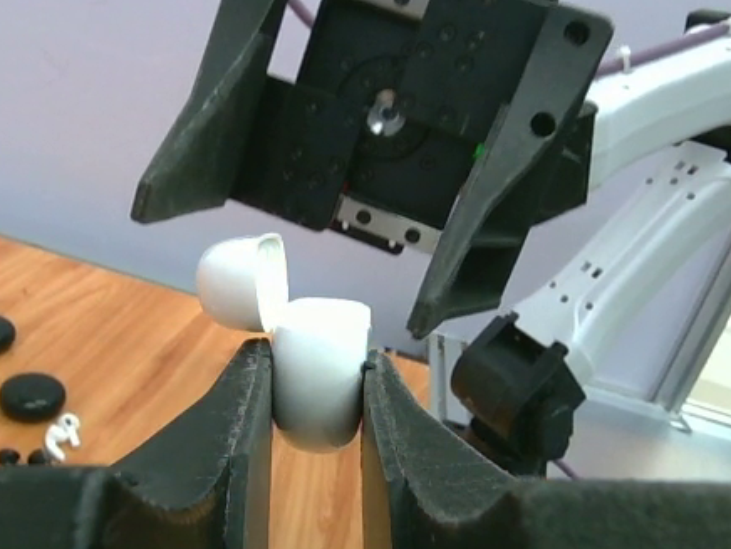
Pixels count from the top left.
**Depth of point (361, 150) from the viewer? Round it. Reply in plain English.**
Close to 25 centimetres.

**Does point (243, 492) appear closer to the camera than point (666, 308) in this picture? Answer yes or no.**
Yes

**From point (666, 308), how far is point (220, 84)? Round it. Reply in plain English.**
Roughly 71 centimetres.

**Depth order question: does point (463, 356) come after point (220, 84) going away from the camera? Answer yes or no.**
Yes

